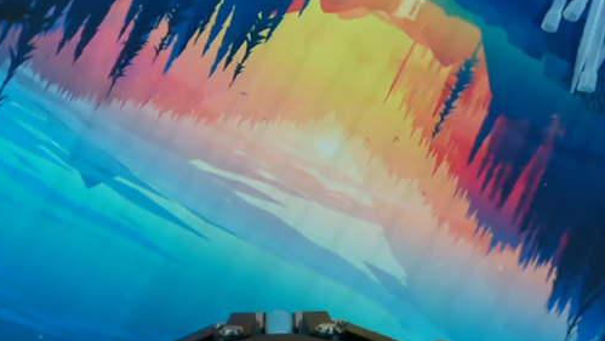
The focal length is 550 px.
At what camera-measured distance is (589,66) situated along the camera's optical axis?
55.8 cm

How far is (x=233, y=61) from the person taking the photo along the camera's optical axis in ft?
1.873

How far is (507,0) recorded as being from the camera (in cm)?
57.1

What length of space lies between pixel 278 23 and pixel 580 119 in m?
0.315

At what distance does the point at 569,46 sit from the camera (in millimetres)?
562

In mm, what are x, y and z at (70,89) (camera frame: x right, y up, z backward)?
(-244, 86, -571)

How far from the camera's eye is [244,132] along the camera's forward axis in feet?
1.836

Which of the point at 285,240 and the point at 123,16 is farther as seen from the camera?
the point at 123,16

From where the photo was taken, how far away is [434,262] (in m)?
0.535

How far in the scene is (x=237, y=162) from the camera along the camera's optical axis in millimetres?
555

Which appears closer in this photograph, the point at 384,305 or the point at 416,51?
the point at 384,305

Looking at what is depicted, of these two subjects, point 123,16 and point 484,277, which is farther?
point 123,16

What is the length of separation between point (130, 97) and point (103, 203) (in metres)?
0.113

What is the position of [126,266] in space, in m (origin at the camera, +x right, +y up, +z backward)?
(-0.177, -0.096, -0.543)

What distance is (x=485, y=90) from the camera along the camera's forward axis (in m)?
0.558

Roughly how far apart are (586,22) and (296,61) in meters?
0.291

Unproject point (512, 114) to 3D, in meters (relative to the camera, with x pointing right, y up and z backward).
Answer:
(0.207, 0.055, -0.554)

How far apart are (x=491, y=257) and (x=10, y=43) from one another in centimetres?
54.4

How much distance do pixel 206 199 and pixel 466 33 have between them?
12.29 inches

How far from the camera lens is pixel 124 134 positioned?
563mm

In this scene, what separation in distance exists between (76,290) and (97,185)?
108mm
